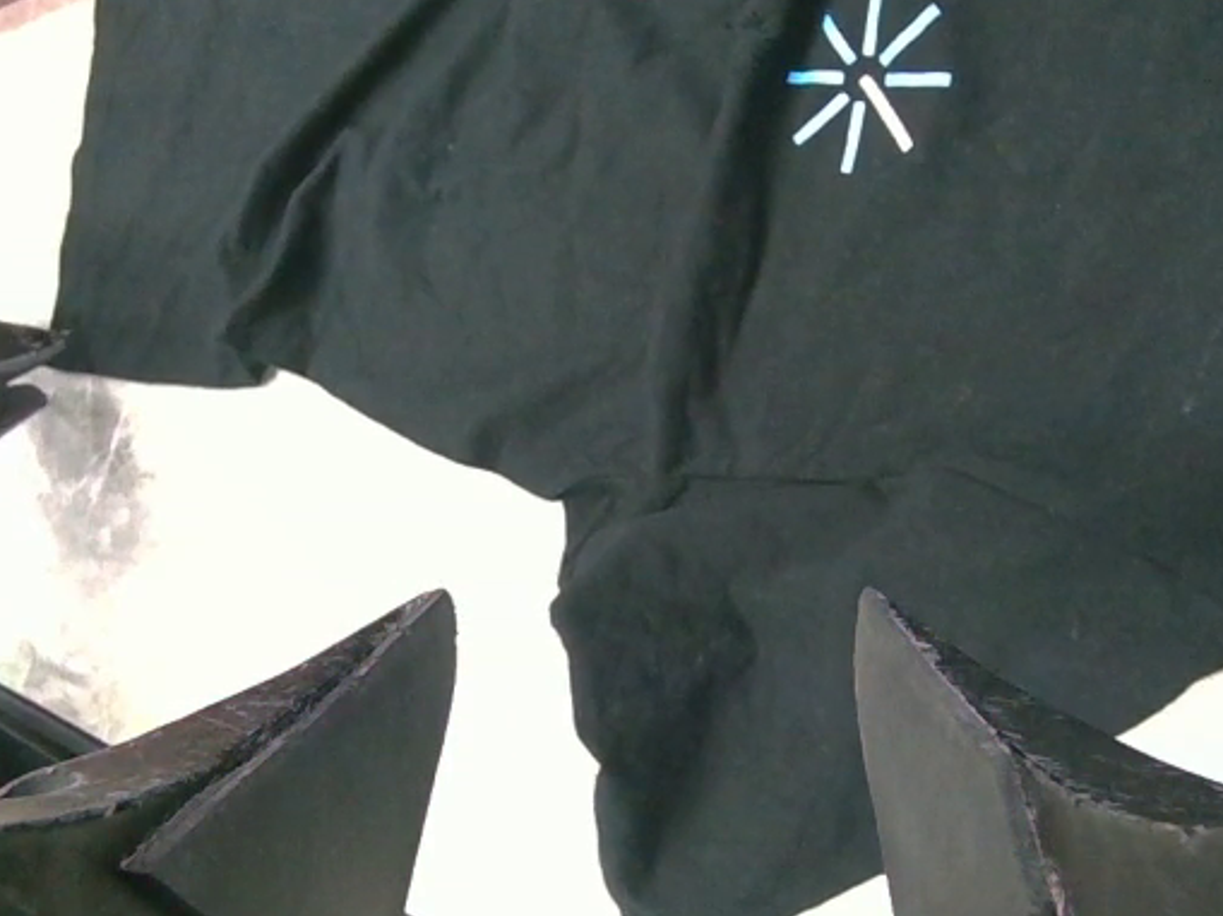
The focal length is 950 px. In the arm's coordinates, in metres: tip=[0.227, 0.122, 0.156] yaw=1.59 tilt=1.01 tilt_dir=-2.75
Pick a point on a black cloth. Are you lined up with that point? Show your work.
Black cloth: pixel (1068, 376)
Spot straight below the gripper: (919, 576)
Error right in the image ≈ 0.041 m
Error up in the image ≈ 0.054 m
Image right, in the arm's axes = (cos(yaw), sin(yaw)) = (cos(1.59), sin(1.59)) = (-0.019, 1.000)
Image up, in the arm's axes = (-sin(yaw), cos(yaw)) = (-1.000, -0.019)
Move = error right × image right + error up × image up = 0.041 × (-0.019, 1.000) + 0.054 × (-1.000, -0.019) = (-0.055, 0.040) m
Target = tip + move = (0.227, 0.122) + (-0.055, 0.040) = (0.172, 0.162) m
Distance to move = √((-0.055)² + 0.040²) = 0.068 m
Lined up (within 0.02 m)? 0.068 ≥ 0.02, so no
